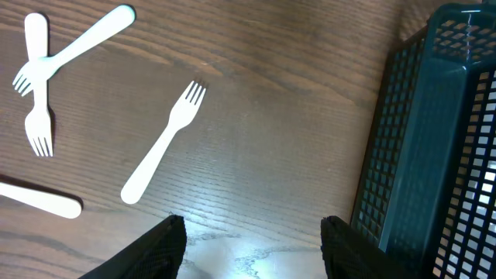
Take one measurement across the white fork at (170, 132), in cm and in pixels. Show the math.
True size ≈ 16.2 cm
Edge pixels: (127, 202), (200, 85)
Size in the image = √((200 − 127)² + (202 − 85)²) = 138 px
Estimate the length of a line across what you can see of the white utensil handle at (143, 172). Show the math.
True size ≈ 10.2 cm
Edge pixels: (125, 202), (171, 129)
Size in the image = √((171 − 125)² + (202 − 129)²) = 86 px
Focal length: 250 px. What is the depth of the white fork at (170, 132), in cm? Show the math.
Depth = focal length × true size / size in the image = 250 × 16.2 / 138 = 29.3 cm
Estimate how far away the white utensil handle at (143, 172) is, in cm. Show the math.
Depth = focal length × true size / size in the image = 250 × 10.2 / 86 = 29.7 cm
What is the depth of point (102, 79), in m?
0.288
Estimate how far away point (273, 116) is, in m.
0.300
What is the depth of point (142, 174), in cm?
29.4
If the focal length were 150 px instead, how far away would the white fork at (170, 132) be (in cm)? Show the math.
Depth = focal length × true size / size in the image = 150 × 16.2 / 138 = 17.6 cm
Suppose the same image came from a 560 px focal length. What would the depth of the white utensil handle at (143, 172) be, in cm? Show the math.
Depth = focal length × true size / size in the image = 560 × 10.2 / 86 = 66.4 cm
